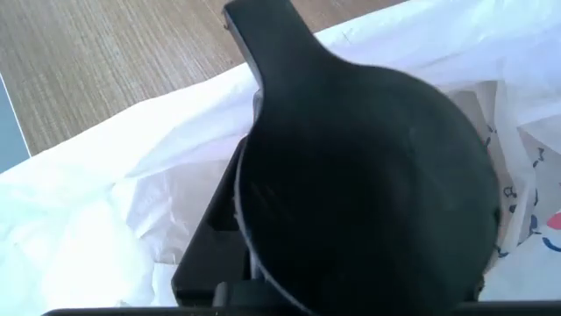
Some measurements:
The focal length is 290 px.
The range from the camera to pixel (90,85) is 23.8 cm.
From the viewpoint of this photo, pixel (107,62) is 25.0 cm away.
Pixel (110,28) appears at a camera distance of 26.7 cm.
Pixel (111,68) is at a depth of 24.8 cm.
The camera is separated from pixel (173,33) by 27.2 cm.
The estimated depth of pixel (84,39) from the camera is 25.9 cm.
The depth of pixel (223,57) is 26.5 cm.
